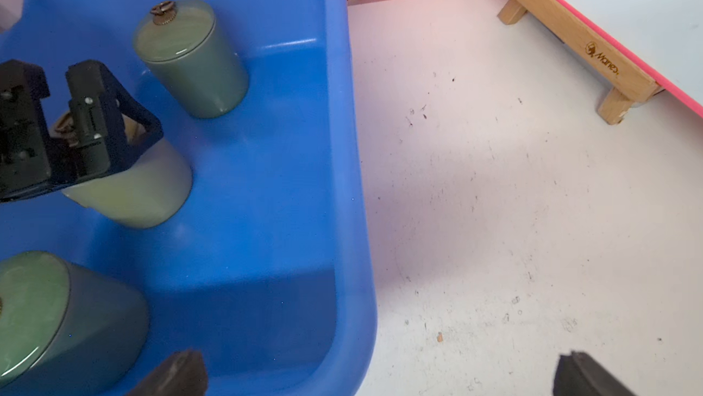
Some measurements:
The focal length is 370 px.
Moving the grey-green canister at (192, 60) toward the dark green canister at (29, 326): is that a move to the left or to the right in this view?
a. left
b. right
Answer: a.
What depth direction, closer to the camera or farther from it, takes the dark green canister at (29, 326) to the grey-green canister at (192, 60)?
a. closer
b. farther
Answer: b.
Which vertical direction in the frame gets the grey-green canister at (192, 60) over to the dark green canister at (29, 326)?
a. up
b. down
Answer: b.
